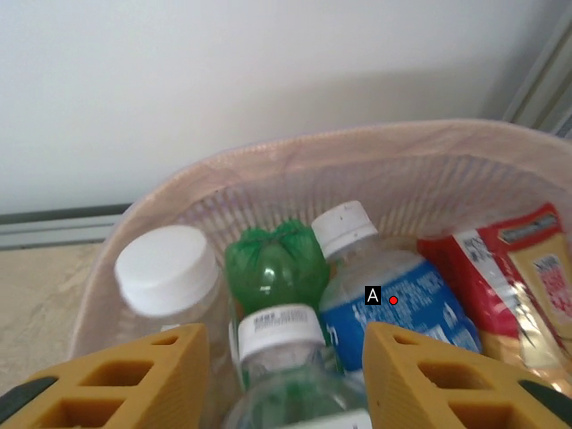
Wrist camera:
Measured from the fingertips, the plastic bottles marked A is 7.8 centimetres away.
